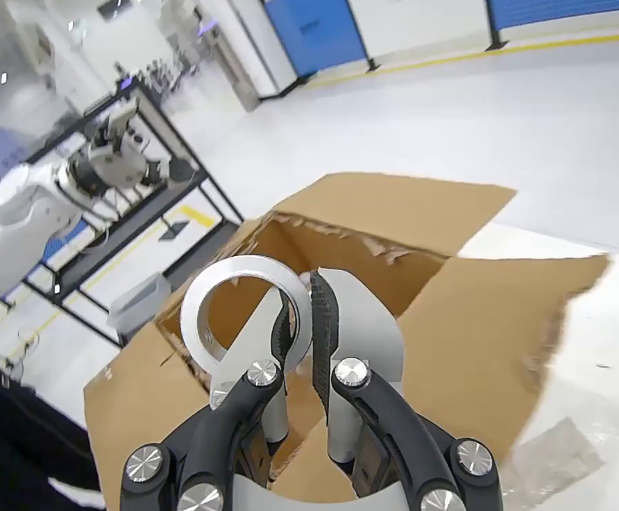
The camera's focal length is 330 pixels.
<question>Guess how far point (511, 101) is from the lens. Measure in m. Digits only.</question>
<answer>2.012</answer>
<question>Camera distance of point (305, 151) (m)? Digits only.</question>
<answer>2.956</answer>
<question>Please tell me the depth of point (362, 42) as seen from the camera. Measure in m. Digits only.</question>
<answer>3.602</answer>
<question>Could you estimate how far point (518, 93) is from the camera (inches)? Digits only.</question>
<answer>80.3</answer>
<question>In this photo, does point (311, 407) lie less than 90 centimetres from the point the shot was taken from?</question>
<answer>Yes</answer>
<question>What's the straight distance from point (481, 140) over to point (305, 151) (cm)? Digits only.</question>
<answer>151.3</answer>
